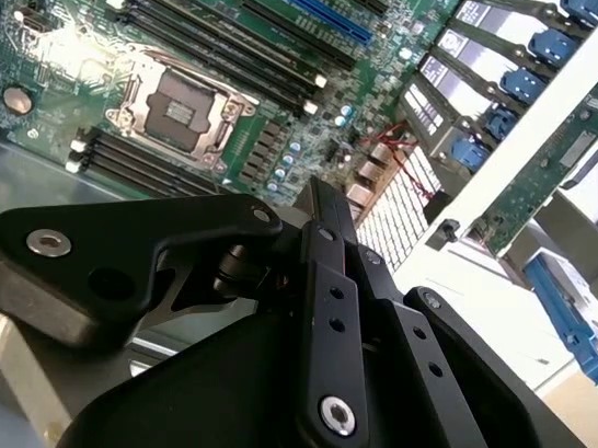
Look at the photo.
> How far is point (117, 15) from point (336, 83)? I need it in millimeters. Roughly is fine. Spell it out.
One hundred sixty-two millimetres
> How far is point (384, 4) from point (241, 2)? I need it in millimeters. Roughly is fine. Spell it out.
Ninety-nine millimetres
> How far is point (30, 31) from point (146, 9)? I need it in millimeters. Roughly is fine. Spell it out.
Eighty-eight millimetres
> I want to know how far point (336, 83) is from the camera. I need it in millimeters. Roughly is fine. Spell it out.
Three hundred twenty-five millimetres
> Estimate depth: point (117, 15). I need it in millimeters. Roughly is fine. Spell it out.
Three hundred millimetres
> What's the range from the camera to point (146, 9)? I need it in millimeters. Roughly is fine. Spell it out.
Two hundred ninety-seven millimetres
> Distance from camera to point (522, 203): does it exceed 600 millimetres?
No
